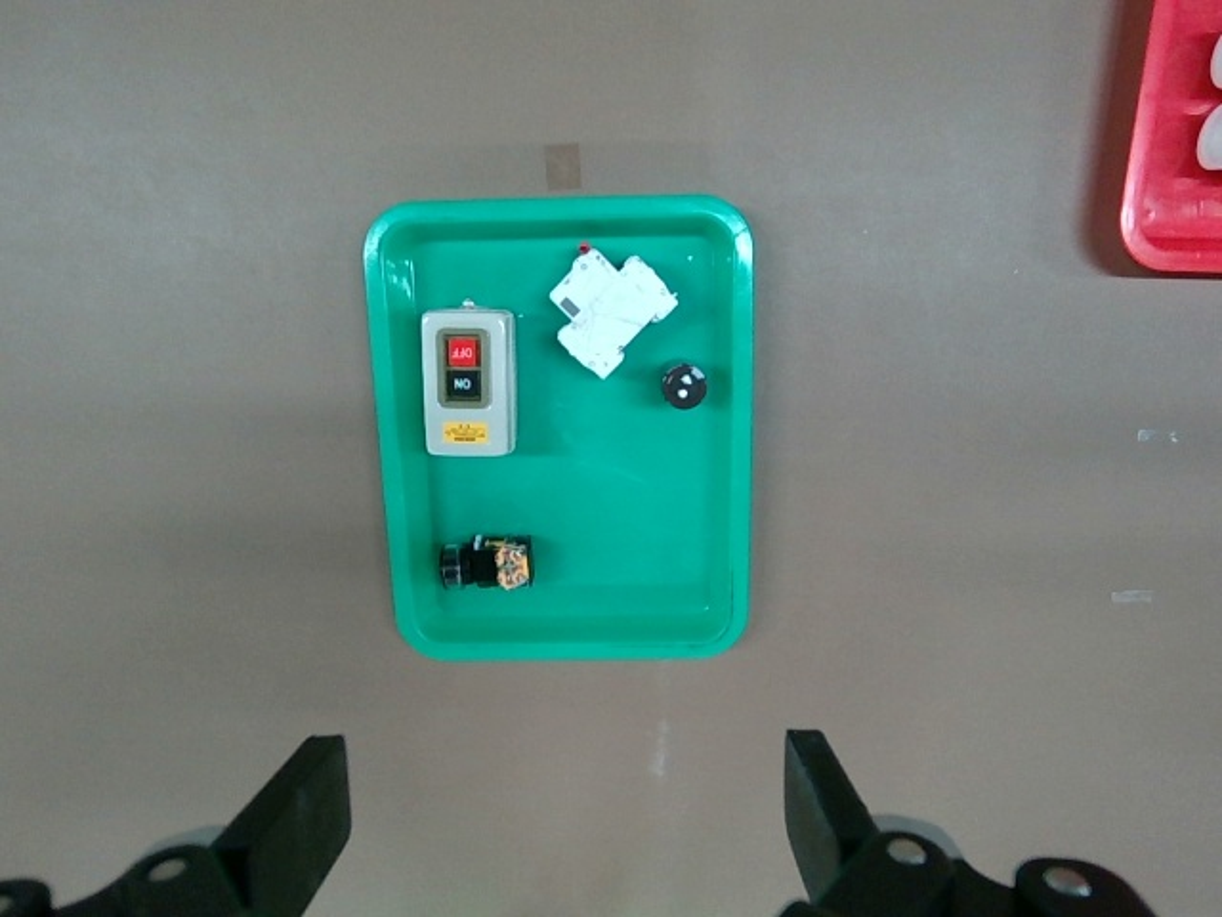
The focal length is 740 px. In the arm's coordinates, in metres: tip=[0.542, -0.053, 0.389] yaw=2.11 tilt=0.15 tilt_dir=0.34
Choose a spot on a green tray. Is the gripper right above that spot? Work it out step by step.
Green tray: at (631, 488)
Where the gripper would land: (618, 427)
Error right in the picture ~ 0.009 m
Error up in the picture ~ -0.046 m
Picture right, in the arm's axes = (cos(yaw), sin(yaw)) = (cos(2.11), sin(2.11)) = (-0.513, 0.858)
Picture up, in the arm's axes = (-sin(yaw), cos(yaw)) = (-0.858, -0.513)
Move = error right * picture right + error up * picture up = 0.009 * (-0.513, 0.858) + (-0.046) * (-0.858, -0.513) = (0.035, 0.031) m
Goal = tip + move = (0.542, -0.053) + (0.035, 0.031) = (0.577, -0.022) m
Distance to move = sqrt(0.035**2 + 0.031**2) = 0.047 m
Lined up (within 0.02 m)? 0.047 >= 0.02, so no
